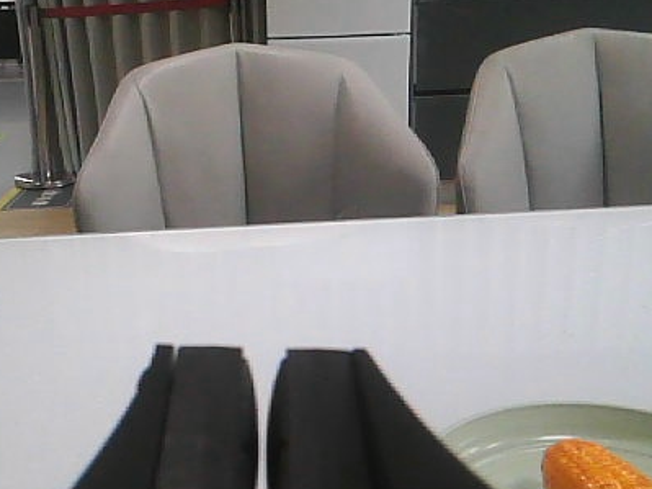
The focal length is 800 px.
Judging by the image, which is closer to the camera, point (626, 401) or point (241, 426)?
point (241, 426)

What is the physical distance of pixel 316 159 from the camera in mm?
1159

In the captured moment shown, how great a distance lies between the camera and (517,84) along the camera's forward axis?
1.206m

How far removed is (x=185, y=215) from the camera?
113.7cm

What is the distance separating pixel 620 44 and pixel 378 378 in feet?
4.118

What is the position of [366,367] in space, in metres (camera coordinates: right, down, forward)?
(0.005, 0.016, 0.106)

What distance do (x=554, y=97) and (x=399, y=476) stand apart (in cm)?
120.9

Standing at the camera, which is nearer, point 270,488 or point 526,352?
point 270,488

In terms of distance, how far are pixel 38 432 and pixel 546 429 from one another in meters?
0.303

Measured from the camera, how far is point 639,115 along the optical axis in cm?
122.4

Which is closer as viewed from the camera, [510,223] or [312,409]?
[312,409]

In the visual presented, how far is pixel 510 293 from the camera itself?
699mm

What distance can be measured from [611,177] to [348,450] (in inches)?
48.46

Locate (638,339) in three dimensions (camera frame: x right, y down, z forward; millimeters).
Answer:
(227, 69, 612)

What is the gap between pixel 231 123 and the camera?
3.841ft

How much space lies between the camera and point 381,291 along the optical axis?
2.305ft

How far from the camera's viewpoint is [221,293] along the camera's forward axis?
70.3 centimetres

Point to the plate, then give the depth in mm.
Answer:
(509,439), 451 mm
